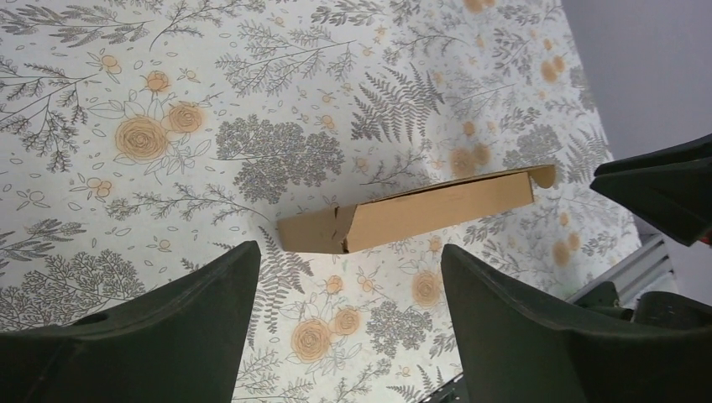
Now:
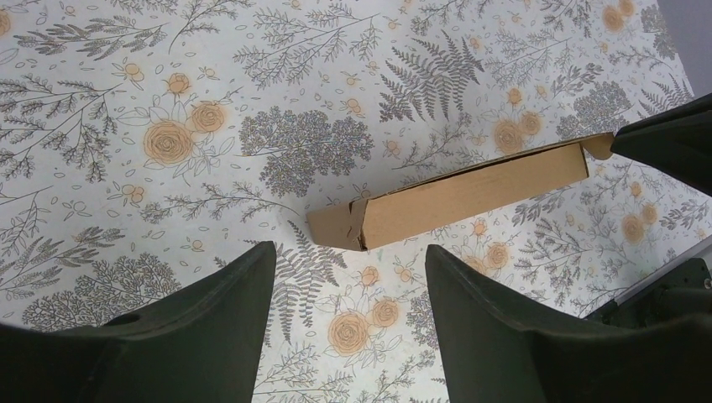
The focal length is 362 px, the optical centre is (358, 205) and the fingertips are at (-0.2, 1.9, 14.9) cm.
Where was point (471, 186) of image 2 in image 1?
[440, 202]
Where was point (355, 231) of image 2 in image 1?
[341, 234]
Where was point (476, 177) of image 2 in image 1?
[445, 194]
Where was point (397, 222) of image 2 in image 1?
[376, 229]
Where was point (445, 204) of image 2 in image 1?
[417, 216]
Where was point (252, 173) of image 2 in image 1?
[226, 177]
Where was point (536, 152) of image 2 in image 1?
[494, 176]
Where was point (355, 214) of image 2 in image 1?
[341, 218]
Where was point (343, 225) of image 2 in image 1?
[326, 229]
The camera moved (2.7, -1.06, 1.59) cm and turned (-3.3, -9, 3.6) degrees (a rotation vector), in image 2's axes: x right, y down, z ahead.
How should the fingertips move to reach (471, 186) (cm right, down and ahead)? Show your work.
Same point in image 1: (440, 202)
Lens distortion: small
With the camera's turn undone = (440, 202) rotated by (3.3, 9, -3.6) degrees = (502, 173)
Parallax in x = 502 - 471 = 31 px
Pixels from centre = 502 - 358 = 144 px
Depth = (focal length × move right - pixels from centre × move ahead) / parallax = (362 × 2.7 - 144 × 1.59) / 31 = (977.4 - 228.96) / 31 = 748.44 / 31 = 24.1 cm
Right of the camera = (x - centre x) × depth / focal length = (471 - 358) × 24.1 / 362 = 7.5 cm
Down from the camera = (y - centre y) × depth / focal length = (186 - 205) × 24.1 / 362 = -1.3 cm
From the fingertips = (right, down, depth) - fingertips = (7.5, -1.3, 24.1) - (-0.2, 1.9, 14.9) = (7.7, -3.2, 9.2) cm
If I closed now, would that point be between the fingertips? no
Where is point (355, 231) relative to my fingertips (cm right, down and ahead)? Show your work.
Same point in image 1: (341, 234)
Lens distortion: small
With the camera's turn undone = (341, 234) rotated by (3.3, 9, -3.6) degrees = (399, 212)
Parallax in x = 399 - 355 = 44 px
Pixels from centre = 399 - 358 = 41 px
Depth = (focal length × move right - pixels from centre × move ahead) / parallax = (362 × 2.7 - 41 × 1.59) / 44 = (977.4 - 65.19) / 44 = 912.21 / 44 = 20.7 cm
Right of the camera = (x - centre x) × depth / focal length = (355 - 358) × 20.7 / 362 = -0.2 cm
Down from the camera = (y - centre y) × depth / focal length = (231 - 205) × 20.7 / 362 = 1.5 cm
From the fingertips = (right, down, depth) - fingertips = (-0.2, 1.5, 20.7) - (-0.2, 1.9, 14.9) = (0.0, -0.4, 5.8) cm
If I closed now, would that point be between the fingertips? no
